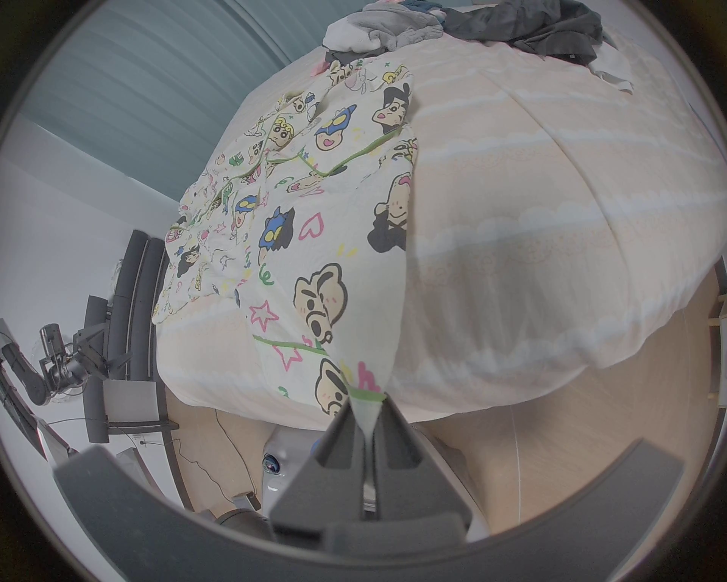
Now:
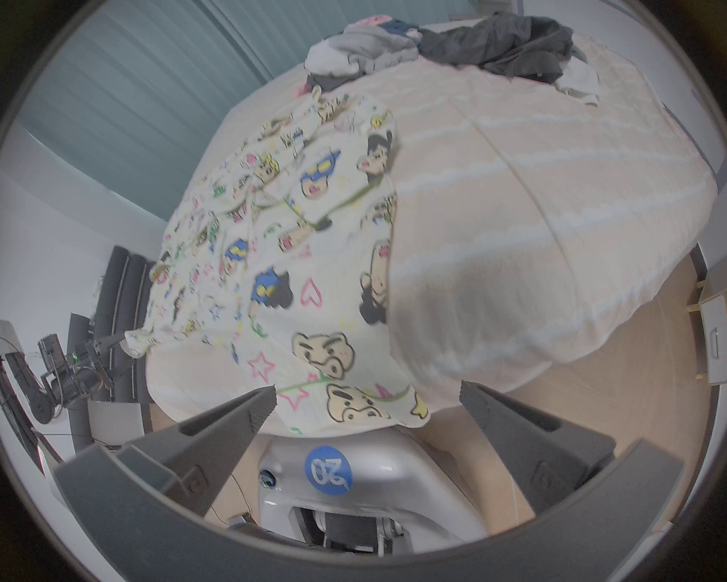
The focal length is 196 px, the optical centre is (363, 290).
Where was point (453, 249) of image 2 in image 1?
[495, 224]
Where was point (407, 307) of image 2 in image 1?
[436, 291]
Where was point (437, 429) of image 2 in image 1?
[449, 425]
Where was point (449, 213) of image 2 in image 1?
[489, 182]
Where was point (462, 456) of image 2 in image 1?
[471, 454]
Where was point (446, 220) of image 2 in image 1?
[486, 190]
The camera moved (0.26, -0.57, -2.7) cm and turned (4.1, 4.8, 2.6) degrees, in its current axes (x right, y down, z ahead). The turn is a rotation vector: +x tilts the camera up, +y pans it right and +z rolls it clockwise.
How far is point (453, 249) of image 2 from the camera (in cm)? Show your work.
In image 1: (495, 224)
Lens distortion: too large to triangulate
Depth ≈ 14.1 cm
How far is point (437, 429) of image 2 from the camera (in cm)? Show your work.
In image 1: (449, 425)
Lens distortion: too large to triangulate
Depth ≈ 44.3 cm
